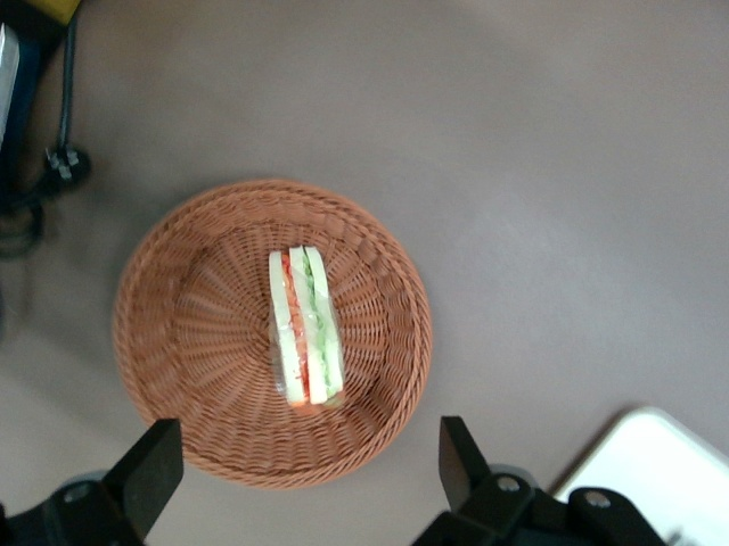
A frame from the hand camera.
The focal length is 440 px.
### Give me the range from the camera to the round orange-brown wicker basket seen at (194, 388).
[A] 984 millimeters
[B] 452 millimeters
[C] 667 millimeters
[B]

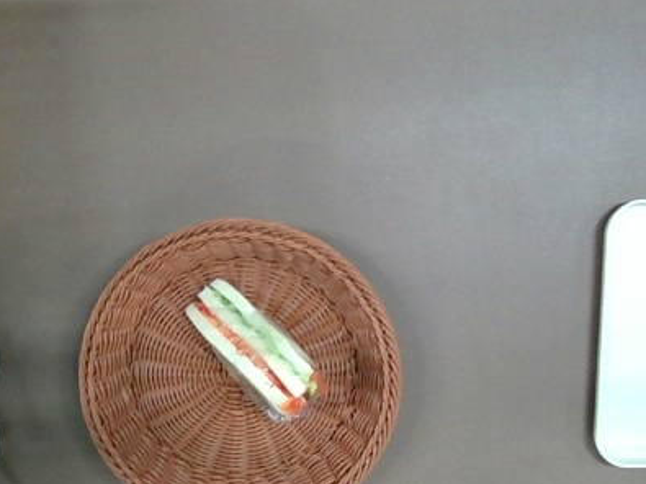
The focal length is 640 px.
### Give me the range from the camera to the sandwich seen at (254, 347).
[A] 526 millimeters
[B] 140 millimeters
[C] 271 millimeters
[A]

